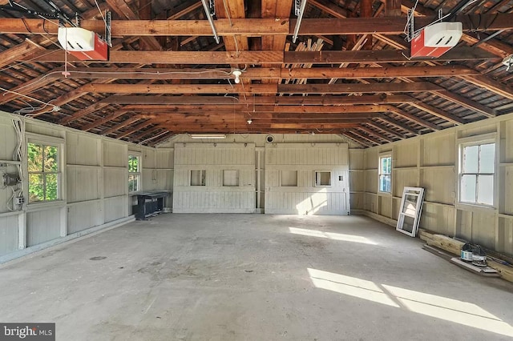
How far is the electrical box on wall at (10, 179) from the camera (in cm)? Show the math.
Opposite edges: (3, 179), (20, 179)
Actual span ≈ 31.1 cm
Span in pixels = 20 - 3 = 17 px
Focal length ≈ 250 px
Depth = focal length · actual span / span in pixels = 250 · 31.1 / 17 = 457.4 cm
